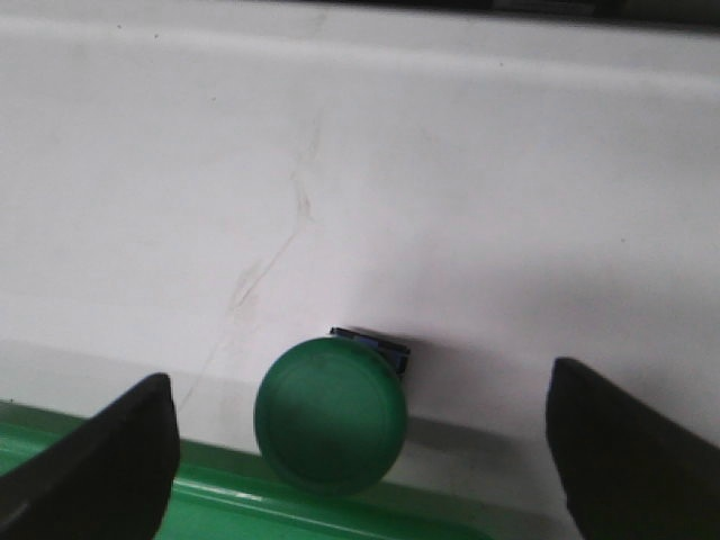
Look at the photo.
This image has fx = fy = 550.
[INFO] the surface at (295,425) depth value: 0.138 meters
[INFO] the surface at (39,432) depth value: 0.197 meters
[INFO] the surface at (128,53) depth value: 0.243 meters
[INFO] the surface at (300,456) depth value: 0.137 meters
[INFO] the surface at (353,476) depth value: 0.135 meters
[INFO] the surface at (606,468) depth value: 0.092 meters
